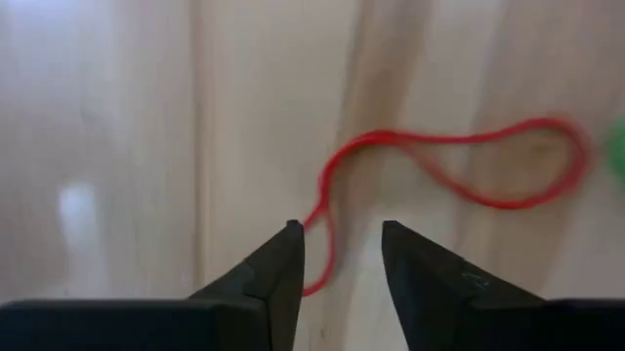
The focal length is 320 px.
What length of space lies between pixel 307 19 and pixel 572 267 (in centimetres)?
13.3

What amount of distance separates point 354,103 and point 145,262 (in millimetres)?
123

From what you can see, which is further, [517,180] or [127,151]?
[127,151]

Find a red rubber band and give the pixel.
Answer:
(444, 167)

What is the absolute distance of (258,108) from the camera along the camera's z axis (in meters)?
0.117

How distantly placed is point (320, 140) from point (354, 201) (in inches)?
1.07

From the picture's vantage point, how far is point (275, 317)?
0.065 m

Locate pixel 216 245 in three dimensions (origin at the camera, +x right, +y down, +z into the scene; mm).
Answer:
(-44, 30, 140)

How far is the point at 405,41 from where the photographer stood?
10.2 centimetres

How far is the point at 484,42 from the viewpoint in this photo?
0.099 m

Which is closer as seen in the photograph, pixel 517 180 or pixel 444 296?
pixel 444 296

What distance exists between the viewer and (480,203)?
0.381 feet

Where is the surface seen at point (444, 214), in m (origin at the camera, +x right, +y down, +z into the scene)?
(0.049, 0.013, 0.119)

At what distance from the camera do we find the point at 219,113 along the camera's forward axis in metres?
0.120

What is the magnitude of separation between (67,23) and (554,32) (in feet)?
0.550

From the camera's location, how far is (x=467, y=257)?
12.4cm

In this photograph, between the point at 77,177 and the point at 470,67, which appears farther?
the point at 77,177

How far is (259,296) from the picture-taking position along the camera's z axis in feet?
0.193
